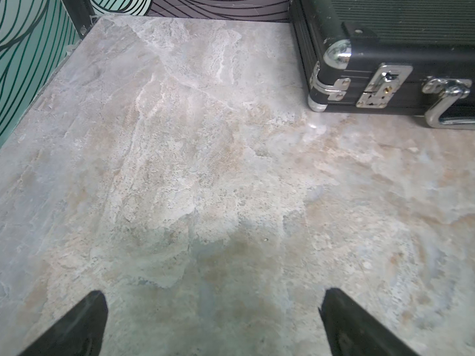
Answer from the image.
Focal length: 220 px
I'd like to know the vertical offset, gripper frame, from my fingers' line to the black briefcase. Up: 4 inches.
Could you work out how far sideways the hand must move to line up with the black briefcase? Right: 6 inches.
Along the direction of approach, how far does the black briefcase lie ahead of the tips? 5 inches.
